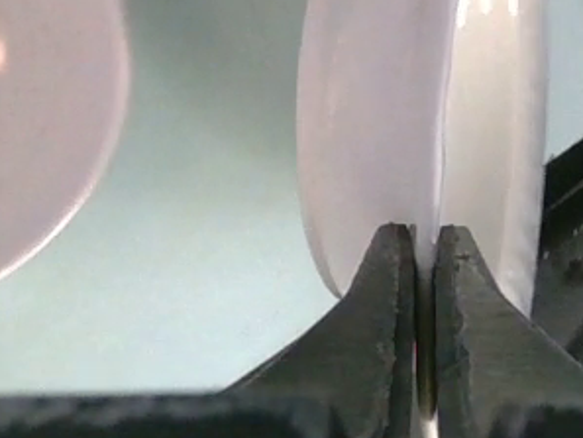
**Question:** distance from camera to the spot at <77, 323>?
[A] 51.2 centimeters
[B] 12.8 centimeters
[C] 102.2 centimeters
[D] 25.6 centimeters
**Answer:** [D] 25.6 centimeters

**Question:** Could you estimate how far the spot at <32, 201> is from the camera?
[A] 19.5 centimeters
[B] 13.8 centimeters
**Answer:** [A] 19.5 centimeters

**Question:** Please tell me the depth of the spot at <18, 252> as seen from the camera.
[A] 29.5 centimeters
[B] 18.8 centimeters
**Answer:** [B] 18.8 centimeters

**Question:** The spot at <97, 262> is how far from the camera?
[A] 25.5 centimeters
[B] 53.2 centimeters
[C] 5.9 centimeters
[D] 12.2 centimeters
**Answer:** [A] 25.5 centimeters

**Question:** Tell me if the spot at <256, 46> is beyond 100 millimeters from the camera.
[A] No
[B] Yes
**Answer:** [B] Yes

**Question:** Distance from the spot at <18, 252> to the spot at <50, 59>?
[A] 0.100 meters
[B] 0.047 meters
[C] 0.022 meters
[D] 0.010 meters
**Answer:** [B] 0.047 meters

